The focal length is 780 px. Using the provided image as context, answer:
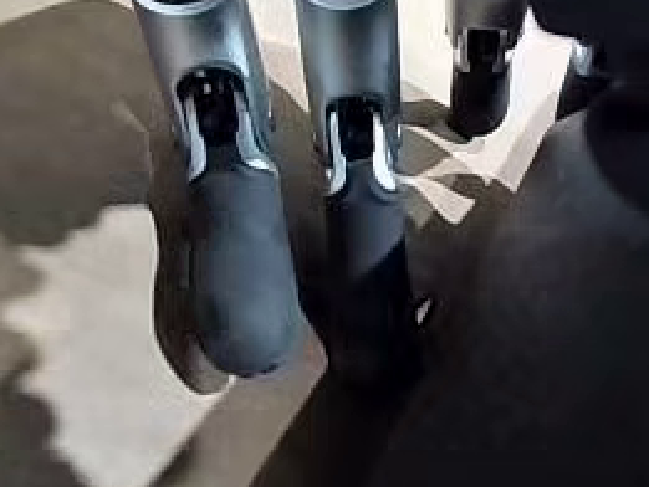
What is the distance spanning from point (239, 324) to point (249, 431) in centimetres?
2.5

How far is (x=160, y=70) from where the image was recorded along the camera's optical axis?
134 mm

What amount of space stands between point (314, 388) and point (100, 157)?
0.198ft

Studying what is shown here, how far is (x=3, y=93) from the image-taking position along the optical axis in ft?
0.50

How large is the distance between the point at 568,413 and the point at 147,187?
92 mm

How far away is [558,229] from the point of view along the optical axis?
142 mm

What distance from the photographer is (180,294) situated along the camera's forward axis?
0.15 metres

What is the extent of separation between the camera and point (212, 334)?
0.13 meters

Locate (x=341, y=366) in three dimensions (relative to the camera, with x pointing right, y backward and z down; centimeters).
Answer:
(0.4, -15.2, 2.4)

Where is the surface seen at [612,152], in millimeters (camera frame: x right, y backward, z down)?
(24, -63, -8)

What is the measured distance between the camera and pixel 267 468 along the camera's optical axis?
13.8cm

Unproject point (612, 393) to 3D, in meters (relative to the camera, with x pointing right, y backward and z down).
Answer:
(0.041, -0.105, 0.021)

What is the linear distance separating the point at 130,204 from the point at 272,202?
31 millimetres

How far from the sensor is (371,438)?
151 millimetres

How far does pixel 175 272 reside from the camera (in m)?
0.15

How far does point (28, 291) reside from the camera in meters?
0.14

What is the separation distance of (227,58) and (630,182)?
85mm
